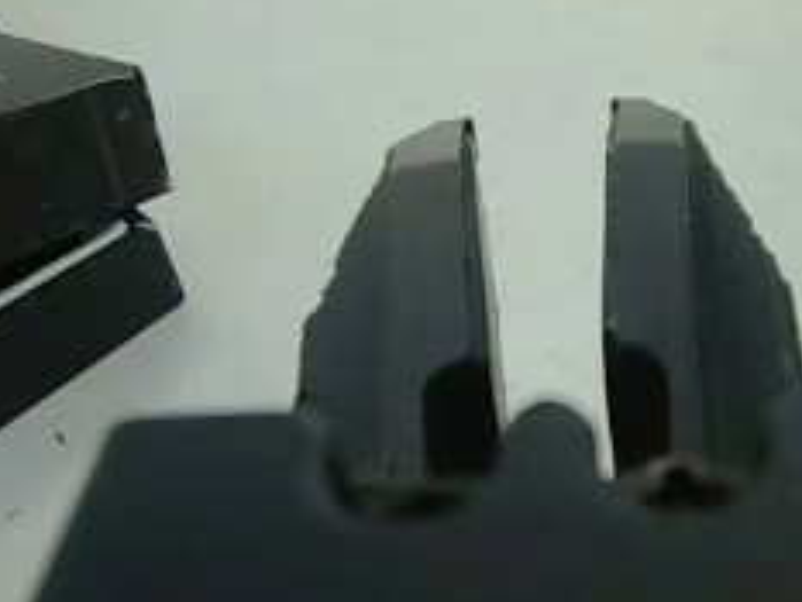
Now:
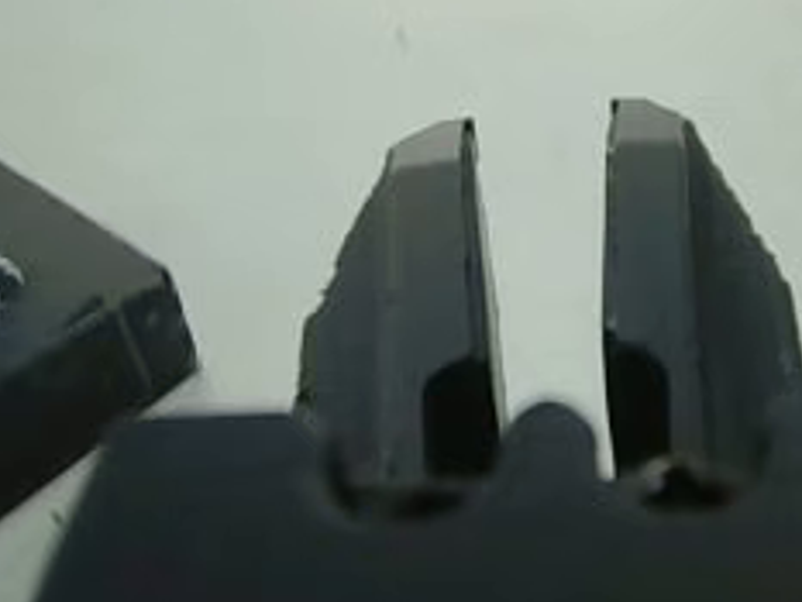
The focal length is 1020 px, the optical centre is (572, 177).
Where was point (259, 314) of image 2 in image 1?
[284, 246]
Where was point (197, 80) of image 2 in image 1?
[238, 17]
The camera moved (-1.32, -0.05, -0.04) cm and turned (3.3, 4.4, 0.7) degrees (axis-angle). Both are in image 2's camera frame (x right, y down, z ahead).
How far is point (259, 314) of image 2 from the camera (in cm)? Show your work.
In image 1: (284, 246)
Lens distortion: small
Corrected for the turn = (284, 246) rotated by (-3.3, -4.4, -0.7) degrees = (197, 312)
Parallax in x = 197 − 259 = -62 px
Pixels from centre = 197 − 572 = -375 px
Depth = (focal length × move right − pixels from centre × move ahead) / parallax = (1020 × (-1.32) − (-375) × (-0.04)) / (-62) = (-1346.4 − 15) / (-62) = -1361.4 / (-62) = 22.0 cm
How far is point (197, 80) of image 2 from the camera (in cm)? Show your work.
In image 1: (238, 17)
Lens distortion: small
Corrected for the turn = (238, 17) rotated by (-3.3, -4.4, -0.7) degrees = (150, 78)
Parallax in x = 150 − 197 = -47 px
Pixels from centre = 150 − 572 = -422 px
Depth = (focal length × move right − pixels from centre × move ahead) / parallax = (1020 × (-1.32) − (-422) × (-0.04)) / (-47) = (-1346.4 − 16.88) / (-47) = -1363.28 / (-47) = 29.0 cm
